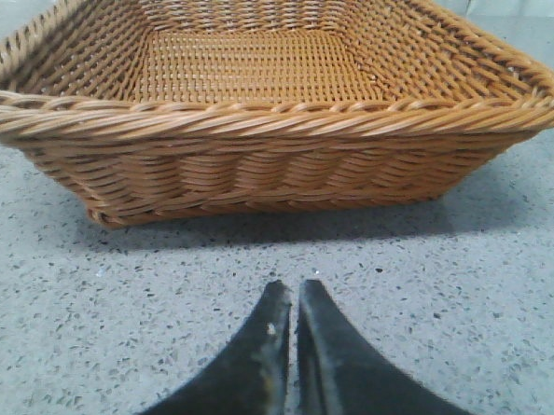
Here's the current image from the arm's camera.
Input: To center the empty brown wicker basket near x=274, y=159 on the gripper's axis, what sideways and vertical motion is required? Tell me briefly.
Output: Shift 0.5cm left and 2.8cm up.
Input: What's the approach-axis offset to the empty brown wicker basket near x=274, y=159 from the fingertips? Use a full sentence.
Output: For the fingertips to be even with the empty brown wicker basket near x=274, y=159, the arm must advance 6.9cm.
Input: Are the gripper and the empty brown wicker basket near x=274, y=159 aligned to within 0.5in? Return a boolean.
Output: False
